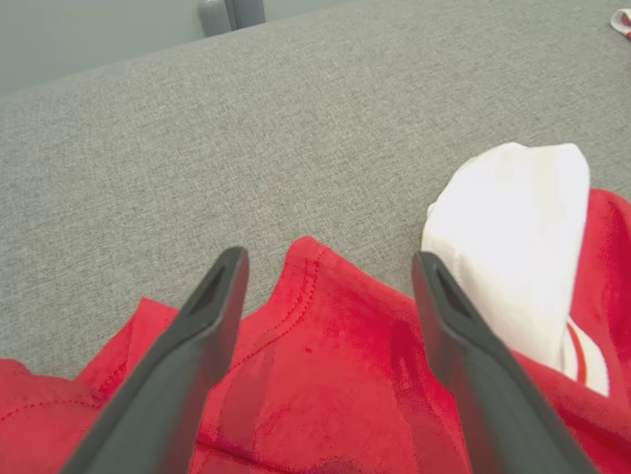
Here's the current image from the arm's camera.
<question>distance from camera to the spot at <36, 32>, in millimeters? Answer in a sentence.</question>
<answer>The spot at <36, 32> is at a depth of 467 mm.</answer>
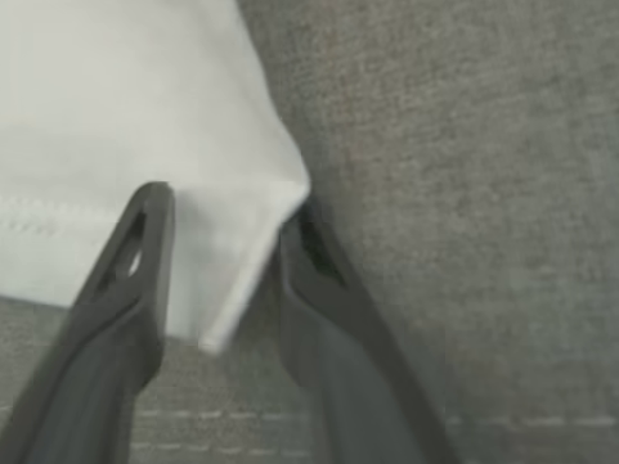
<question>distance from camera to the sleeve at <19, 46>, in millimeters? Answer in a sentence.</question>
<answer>The sleeve at <19, 46> is at a depth of 103 mm.</answer>
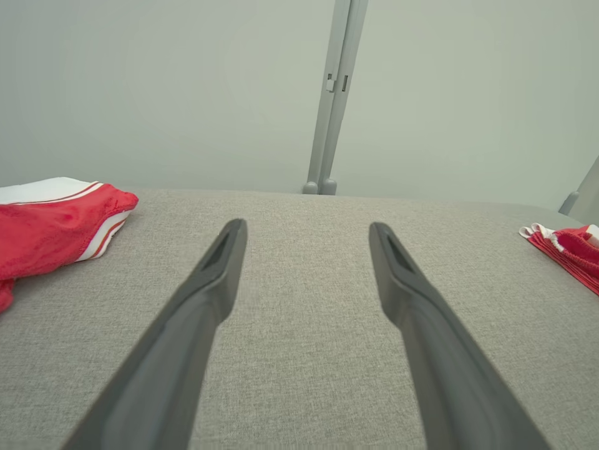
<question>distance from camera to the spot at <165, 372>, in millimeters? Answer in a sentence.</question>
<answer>The spot at <165, 372> is at a depth of 60 mm.</answer>
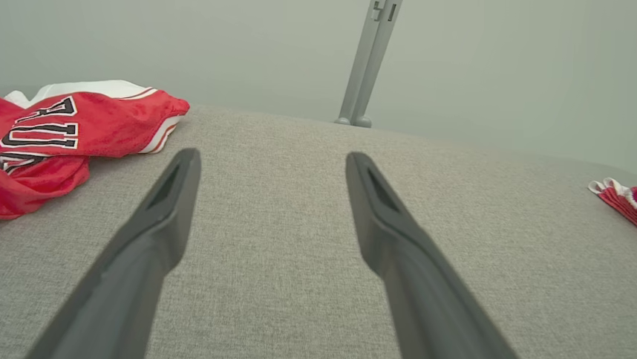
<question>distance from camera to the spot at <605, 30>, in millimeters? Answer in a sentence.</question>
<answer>The spot at <605, 30> is at a depth of 834 mm.</answer>
